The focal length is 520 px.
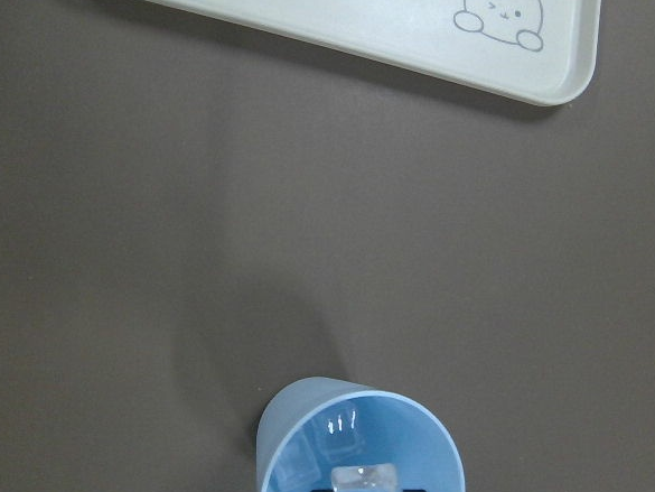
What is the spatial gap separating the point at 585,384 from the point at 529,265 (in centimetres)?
7.9

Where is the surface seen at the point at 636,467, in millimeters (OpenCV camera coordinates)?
(186, 133, 311)

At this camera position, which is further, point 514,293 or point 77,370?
point 514,293

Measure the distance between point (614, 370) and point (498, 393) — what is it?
8.0 centimetres

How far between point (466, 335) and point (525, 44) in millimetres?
176

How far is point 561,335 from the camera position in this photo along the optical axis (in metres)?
0.30

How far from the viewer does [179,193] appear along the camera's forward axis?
0.831ft

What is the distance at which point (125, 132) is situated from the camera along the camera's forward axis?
24.9 cm

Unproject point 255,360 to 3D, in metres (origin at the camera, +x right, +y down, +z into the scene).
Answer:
(-0.035, 0.056, 0.257)

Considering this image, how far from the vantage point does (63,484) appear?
9.14 inches

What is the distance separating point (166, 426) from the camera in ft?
0.80

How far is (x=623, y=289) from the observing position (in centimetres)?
31.7

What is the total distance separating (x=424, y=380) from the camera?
280 mm

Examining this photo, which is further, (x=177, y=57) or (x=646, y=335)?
(x=646, y=335)

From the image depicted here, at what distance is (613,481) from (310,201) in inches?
9.57

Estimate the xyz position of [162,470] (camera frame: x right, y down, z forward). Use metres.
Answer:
(-0.076, 0.104, 0.243)

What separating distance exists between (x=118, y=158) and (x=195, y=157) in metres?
0.04

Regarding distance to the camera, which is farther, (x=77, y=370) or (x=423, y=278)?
(x=423, y=278)

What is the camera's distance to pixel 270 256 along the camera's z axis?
263 mm

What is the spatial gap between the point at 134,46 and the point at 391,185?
146mm

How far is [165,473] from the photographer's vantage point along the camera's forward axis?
0.24 meters

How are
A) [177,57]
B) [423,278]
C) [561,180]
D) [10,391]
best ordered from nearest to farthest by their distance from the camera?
[10,391], [177,57], [423,278], [561,180]

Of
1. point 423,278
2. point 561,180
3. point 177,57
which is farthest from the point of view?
point 561,180
